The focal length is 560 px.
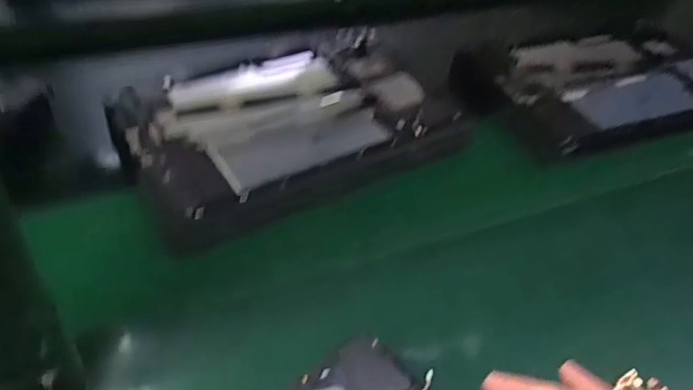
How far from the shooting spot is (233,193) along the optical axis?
0.361 m

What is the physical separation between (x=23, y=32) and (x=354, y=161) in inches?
15.57

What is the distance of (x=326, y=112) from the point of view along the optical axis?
435 millimetres

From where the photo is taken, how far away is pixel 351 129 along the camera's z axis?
1.380 feet

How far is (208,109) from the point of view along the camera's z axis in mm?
422

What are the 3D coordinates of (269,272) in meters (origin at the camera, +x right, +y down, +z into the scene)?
(-0.046, 0.046, 0.335)

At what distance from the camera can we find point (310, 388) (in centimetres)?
27.8

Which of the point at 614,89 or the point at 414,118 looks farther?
the point at 614,89

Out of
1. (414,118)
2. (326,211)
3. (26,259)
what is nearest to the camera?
(26,259)

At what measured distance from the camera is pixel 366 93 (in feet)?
1.497

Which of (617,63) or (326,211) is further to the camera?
(617,63)

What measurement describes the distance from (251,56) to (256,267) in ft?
0.724

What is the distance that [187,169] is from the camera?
370 millimetres

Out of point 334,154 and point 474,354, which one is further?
point 334,154

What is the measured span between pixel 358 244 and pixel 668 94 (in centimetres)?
34.3

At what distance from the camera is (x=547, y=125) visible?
0.447 meters

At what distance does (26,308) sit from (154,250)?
0.375 feet

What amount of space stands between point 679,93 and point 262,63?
38.2cm

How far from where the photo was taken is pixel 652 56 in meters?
0.539

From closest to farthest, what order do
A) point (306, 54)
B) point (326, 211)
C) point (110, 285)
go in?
point (110, 285), point (326, 211), point (306, 54)

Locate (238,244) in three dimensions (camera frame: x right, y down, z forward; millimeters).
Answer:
(-66, 30, 340)

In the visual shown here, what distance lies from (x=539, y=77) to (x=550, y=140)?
88 millimetres

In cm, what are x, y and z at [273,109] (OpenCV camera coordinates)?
(-5.7, -6.6, 43.2)
